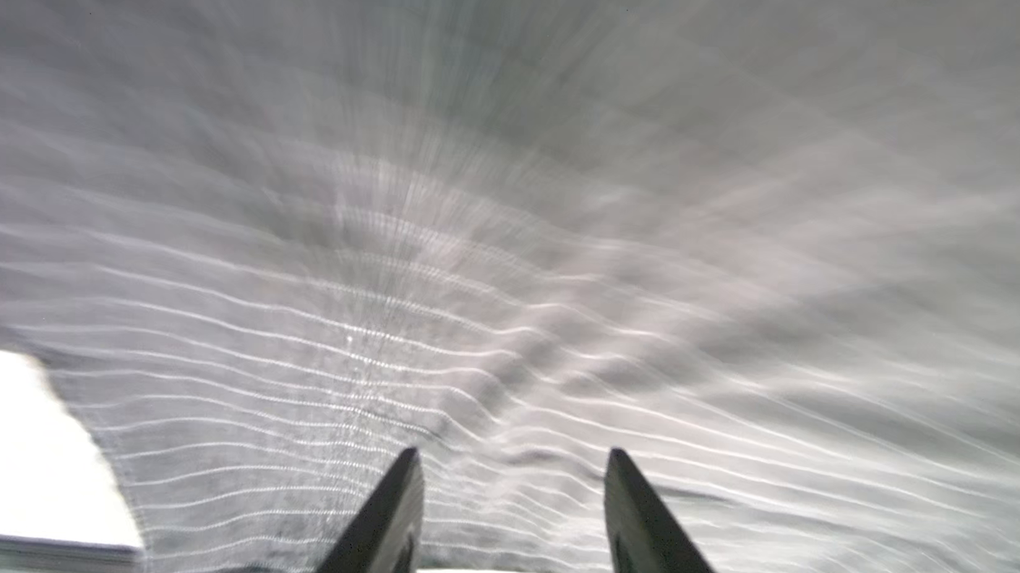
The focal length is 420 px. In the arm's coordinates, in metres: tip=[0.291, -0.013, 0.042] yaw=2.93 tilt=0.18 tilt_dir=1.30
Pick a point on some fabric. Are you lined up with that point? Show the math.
Fabric: at (518, 161)
Spot straight below the gripper: (509, 338)
Offset right in the image ≈ 0.002 m
Offset up in the image ≈ 0.055 m
Image right, in the arm's axes = (cos(yaw), sin(yaw)) = (cos(2.93), sin(2.93)) = (-0.978, 0.210)
Image up, in the arm's axes = (-sin(yaw), cos(yaw)) = (-0.210, -0.978)
Move = offset right × image right + offset up × image up = 0.002 × (-0.978, 0.210) + 0.055 × (-0.210, -0.978) = (-0.014, -0.053) m
New position = tip + move = (0.291, -0.013) + (-0.014, -0.053) = (0.277, -0.066) m
Length of the move = √((-0.014)² + (-0.053)²) = 0.055 m
Lined up (within 0.02 m)? 0.055 ≥ 0.02, so no
